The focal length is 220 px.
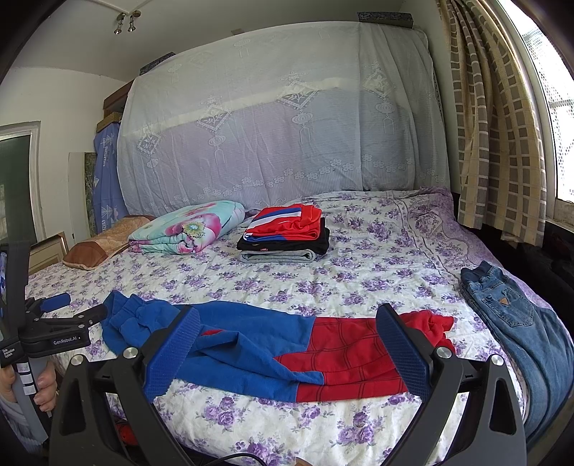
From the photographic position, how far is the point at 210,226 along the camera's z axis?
2.724 feet

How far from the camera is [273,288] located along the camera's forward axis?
0.51m

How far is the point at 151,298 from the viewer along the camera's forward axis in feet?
1.53

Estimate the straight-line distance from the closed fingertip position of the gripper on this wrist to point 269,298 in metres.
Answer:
0.35

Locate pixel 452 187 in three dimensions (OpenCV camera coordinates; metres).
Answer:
(0.783, -0.273, 0.818)

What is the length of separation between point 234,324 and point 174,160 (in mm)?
1082

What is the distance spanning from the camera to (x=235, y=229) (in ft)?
3.32

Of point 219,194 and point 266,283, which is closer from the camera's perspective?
point 266,283

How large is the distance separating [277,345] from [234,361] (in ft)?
0.25

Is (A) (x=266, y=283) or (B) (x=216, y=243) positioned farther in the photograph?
(B) (x=216, y=243)

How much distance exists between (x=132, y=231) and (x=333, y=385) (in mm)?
1159

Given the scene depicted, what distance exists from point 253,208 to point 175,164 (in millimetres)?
528

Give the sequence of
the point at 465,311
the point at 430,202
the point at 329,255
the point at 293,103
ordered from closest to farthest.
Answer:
the point at 465,311 → the point at 329,255 → the point at 430,202 → the point at 293,103

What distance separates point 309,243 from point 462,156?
0.62 m

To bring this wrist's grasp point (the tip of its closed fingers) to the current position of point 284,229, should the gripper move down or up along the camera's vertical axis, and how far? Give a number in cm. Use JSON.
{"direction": "up", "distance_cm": 8.2}

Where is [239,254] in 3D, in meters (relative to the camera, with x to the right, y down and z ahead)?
(-0.167, 0.034, 0.738)

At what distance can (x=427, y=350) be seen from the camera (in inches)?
2.67

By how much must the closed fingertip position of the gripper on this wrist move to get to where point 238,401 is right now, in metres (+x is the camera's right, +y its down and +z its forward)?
(-0.065, 0.161, 0.094)

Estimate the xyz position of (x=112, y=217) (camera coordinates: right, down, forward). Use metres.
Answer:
(-1.381, -0.212, 1.315)

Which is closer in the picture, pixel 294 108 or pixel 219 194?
pixel 294 108

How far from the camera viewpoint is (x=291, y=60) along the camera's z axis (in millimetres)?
837

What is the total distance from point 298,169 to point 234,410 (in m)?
0.94

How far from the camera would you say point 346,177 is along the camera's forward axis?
3.002ft

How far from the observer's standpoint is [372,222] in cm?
79.7

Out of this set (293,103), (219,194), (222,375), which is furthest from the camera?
(219,194)

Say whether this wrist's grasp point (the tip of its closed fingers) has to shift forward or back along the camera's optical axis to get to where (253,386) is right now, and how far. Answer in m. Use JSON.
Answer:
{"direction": "forward", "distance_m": 0.106}

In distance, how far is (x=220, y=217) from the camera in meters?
0.92
